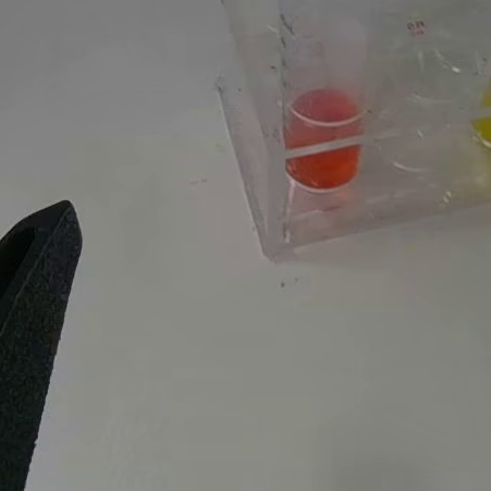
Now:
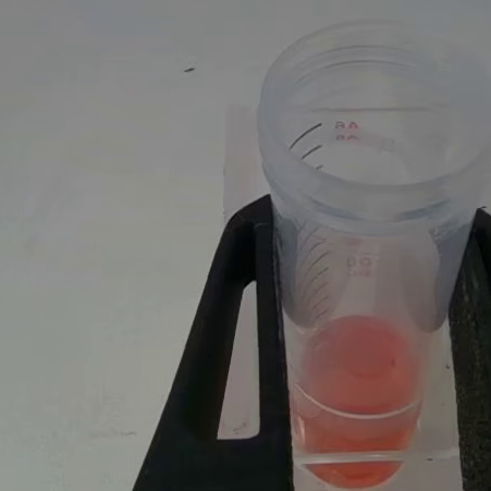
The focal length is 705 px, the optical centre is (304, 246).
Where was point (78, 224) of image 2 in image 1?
[80, 77]
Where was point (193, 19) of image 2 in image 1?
out of view
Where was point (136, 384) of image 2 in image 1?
[160, 176]
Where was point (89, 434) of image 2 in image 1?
[139, 212]
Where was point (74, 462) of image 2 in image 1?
[134, 230]
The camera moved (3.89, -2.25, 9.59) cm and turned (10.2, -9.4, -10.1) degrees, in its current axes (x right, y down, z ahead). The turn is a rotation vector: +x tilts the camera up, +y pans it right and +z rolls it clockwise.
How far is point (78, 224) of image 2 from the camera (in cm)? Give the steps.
Same point in image 1: (80, 77)
Lens distortion: small
Without the rotation = (80, 77) rotated by (-10.2, 9.4, 10.1) degrees = (226, 184)
Disparity in x = 226 − 78 = 148 px
Pixels from centre = 226 − 304 = -78 px
Depth = (focal length × move right − pixels from centre × move ahead) / disparity = (705 × 3.89 − (-78) × 9.59) / 148 = (2742.45 − (-748.02)) / 148 = 3490.47 / 148 = 23.6 cm
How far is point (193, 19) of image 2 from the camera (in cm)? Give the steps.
Same point in image 1: out of view, so can't triangulate
Depth by eye ≈ 29.6 cm
